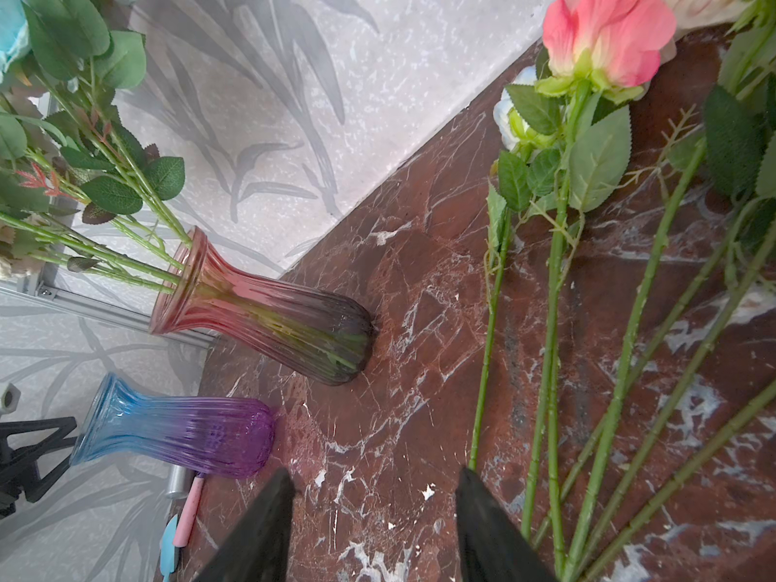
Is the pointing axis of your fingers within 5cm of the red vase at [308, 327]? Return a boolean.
false
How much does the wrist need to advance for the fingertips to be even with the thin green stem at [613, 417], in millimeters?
72mm
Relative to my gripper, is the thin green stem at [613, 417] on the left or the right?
right
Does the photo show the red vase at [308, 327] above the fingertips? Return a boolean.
true
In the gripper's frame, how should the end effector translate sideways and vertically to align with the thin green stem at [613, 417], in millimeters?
right by 133mm, then down by 50mm
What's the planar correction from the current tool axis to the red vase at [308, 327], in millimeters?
left by 70mm, then down by 101mm
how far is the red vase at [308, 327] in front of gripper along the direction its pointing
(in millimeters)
240mm
